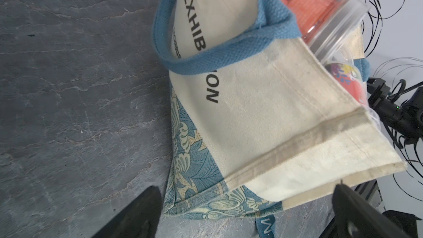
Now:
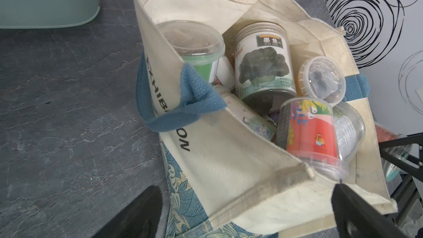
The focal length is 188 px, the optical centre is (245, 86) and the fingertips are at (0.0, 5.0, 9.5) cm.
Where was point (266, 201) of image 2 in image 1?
[304, 151]
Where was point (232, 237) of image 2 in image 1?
[238, 203]
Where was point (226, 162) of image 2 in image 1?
[264, 112]
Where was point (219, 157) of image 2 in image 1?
[255, 108]
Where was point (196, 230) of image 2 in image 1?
[206, 193]
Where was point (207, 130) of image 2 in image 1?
[253, 73]
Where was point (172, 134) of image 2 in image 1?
[194, 86]
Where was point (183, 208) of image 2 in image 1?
[193, 169]
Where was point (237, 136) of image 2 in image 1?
[295, 77]
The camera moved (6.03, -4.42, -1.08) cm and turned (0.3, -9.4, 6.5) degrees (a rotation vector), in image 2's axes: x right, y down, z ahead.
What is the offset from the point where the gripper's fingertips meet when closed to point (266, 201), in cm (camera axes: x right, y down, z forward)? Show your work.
Match in image 1: (304, 151)
Lens distortion: small
Without the rotation = (304, 151) rotated by (-0.3, 9.4, -6.5) degrees = (348, 147)
Disparity in x = 348 − 266 = 82 px
Pixels from centre = 348 − 245 = 103 px
Depth = (focal length × move right − pixels from centre × move ahead) / disparity = (188 × 6.03 − 103 × (-1.08)) / 82 = (1133.64 − (-111.24)) / 82 = 1244.88 / 82 = 15.2 cm
Right of the camera ≈ 1.7 cm
Down from the camera ≈ 8.7 cm
Offset = (right, down, depth) − fingertips = (1.7, 8.7, 15.2) − (0.0, 5.0, 9.5) = (1.7, 3.7, 5.7) cm
Is that point where the fingertips would close? no
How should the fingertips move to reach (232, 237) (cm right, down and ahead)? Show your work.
Match in image 1: (238, 203)
Lens distortion: small
Without the rotation = (238, 203) rotated by (-0.3, 9.4, -6.5) degrees = (283, 204)
Disparity in x = 283 − 232 = 51 px
Pixels from centre = 283 − 245 = 38 px
Depth = (focal length × move right − pixels from centre × move ahead) / disparity = (188 × 6.03 − 38 × (-1.08)) / 51 = (1133.64 − (-41.04)) / 51 = 1174.68 / 51 = 23.0 cm
Right of the camera ≈ -1.6 cm
Down from the camera ≈ 17.3 cm
Offset = (right, down, depth) − fingertips = (-1.6, 17.3, 23.0) − (0.0, 5.0, 9.5) = (-1.6, 12.3, 13.5) cm
Is that point where the fingertips would close? no
